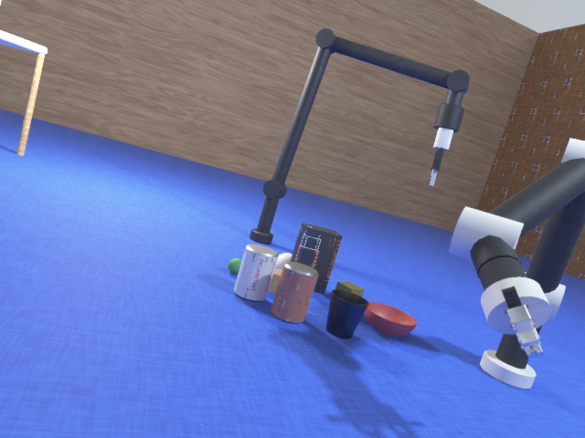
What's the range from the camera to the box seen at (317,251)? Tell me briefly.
114.0 centimetres.

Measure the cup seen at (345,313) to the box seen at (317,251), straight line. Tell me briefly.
Around 28.2 centimetres.

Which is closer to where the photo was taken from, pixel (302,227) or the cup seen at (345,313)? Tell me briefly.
The cup seen at (345,313) sits closer.

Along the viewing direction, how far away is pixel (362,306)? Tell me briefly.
The depth is 88.1 centimetres.

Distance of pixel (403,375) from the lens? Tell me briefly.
I'd estimate 80.7 centimetres.

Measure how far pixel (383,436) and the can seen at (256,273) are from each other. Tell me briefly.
They're about 43.6 centimetres apart.

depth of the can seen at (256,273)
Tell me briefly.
Approximately 94.0 centimetres.

